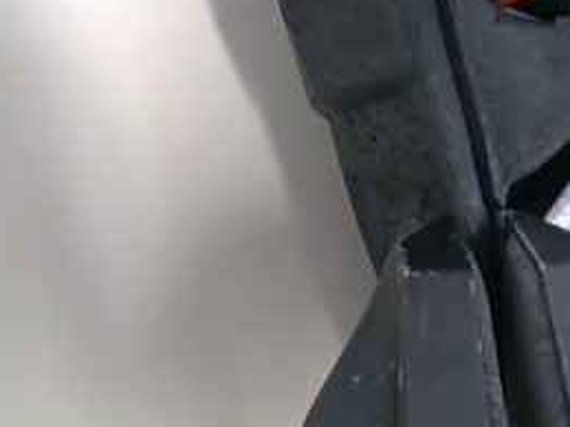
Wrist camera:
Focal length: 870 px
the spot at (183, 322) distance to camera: 111 millimeters.
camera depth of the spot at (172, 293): 112 millimeters.
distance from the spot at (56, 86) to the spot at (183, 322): 33 millimeters.
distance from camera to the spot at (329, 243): 125 millimeters.
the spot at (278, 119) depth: 126 millimeters.
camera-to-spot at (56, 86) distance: 112 millimeters.
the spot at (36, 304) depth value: 104 millimeters.
